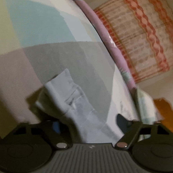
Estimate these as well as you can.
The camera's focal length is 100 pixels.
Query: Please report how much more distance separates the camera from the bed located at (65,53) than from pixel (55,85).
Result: The bed located at (65,53) is more remote from the camera than pixel (55,85) by 92 mm.
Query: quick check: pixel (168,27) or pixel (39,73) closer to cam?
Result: Pixel (168,27) and pixel (39,73) differ in depth, and the closer of them is pixel (39,73).
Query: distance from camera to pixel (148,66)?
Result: From the viewpoint of this photo, pixel (148,66) is 2329 mm away.
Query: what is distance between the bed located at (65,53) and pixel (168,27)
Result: The distance from the bed located at (65,53) to pixel (168,27) is 2978 mm.
